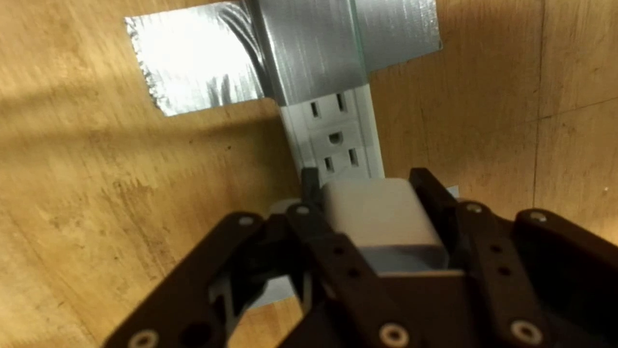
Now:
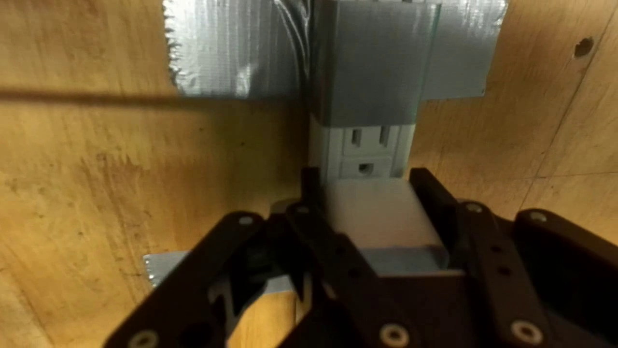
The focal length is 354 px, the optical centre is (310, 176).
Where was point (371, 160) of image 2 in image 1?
[337, 129]
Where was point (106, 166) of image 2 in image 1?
[122, 192]
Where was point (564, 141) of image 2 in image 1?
[554, 73]
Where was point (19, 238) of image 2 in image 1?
[69, 270]
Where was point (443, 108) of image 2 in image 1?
[406, 71]
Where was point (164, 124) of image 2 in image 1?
[159, 144]
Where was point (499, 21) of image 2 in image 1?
out of view
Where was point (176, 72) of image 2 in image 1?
[156, 97]
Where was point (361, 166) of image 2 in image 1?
[331, 137]
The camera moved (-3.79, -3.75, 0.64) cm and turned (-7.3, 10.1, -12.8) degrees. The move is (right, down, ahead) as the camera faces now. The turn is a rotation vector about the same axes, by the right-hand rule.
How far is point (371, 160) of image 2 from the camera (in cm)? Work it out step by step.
Same point in image 1: (337, 129)
Lens distortion: small
With the camera's turn undone = (337, 129) rotated by (7.3, -10.1, 12.8) degrees = (290, 83)
Parallax in x = 290 − 371 = -81 px
Pixels from centre = 290 − 310 = -20 px
Depth = (focal length × move right − pixels from centre × move ahead) / parallax = (354 × (-3.79) − (-20) × 0.64) / (-81) = (-1341.66 − (-12.8)) / (-81) = -1328.86 / (-81) = 16.4 cm
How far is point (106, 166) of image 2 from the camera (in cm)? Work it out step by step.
Same point in image 1: (122, 192)
Lens distortion: small
With the camera's turn undone = (122, 192) rotated by (7.3, -10.1, 12.8) degrees = (37, 91)
Parallax in y = 91 − 166 = -75 px
Pixels from centre = 91 − 176 = -85 px
Depth = (focal length × move down − pixels from centre × move ahead) / parallax = (354 × (-3.75) − (-85) × 0.64) / (-75) = (-1327.5 − (-54.4)) / (-75) = -1273.1 / (-75) = 17.0 cm
